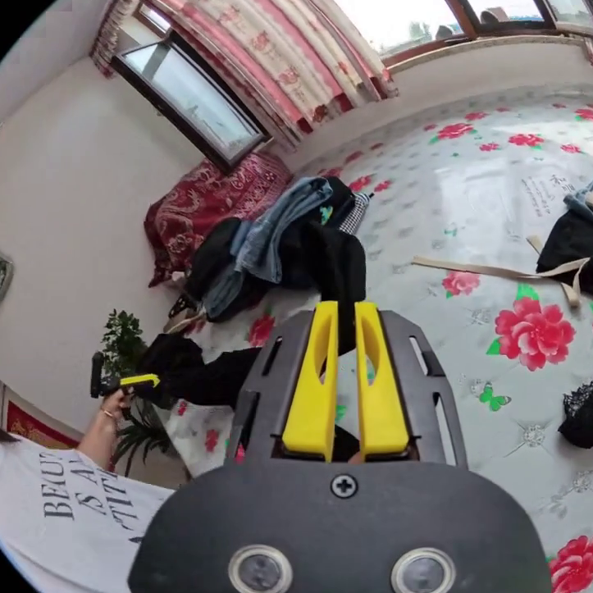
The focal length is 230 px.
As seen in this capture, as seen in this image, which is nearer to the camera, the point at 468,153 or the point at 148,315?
the point at 468,153

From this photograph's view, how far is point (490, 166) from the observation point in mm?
568

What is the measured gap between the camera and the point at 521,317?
306 millimetres

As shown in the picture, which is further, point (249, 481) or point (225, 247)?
point (225, 247)

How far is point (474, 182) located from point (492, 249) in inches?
13.53

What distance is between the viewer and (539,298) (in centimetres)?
29.2

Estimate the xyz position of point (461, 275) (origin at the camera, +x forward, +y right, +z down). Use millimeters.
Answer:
(455, 389, -56)

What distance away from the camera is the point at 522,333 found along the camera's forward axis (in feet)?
0.95

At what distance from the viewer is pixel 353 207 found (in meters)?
0.84

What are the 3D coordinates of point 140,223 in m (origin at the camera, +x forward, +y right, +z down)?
(1.783, -1.409, -0.649)

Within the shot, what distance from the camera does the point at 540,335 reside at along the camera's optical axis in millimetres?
261

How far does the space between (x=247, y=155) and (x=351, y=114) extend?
3.248ft

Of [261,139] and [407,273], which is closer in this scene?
[407,273]

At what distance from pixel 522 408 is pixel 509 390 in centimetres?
4.0

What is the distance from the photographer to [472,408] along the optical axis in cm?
29.4

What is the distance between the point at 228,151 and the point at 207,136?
0.774ft

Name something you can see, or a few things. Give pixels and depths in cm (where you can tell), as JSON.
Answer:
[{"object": "pants", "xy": [343, 267]}, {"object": "beige strap", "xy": [499, 270], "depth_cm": 38.2}]

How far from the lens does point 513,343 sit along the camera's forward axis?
29.6 cm
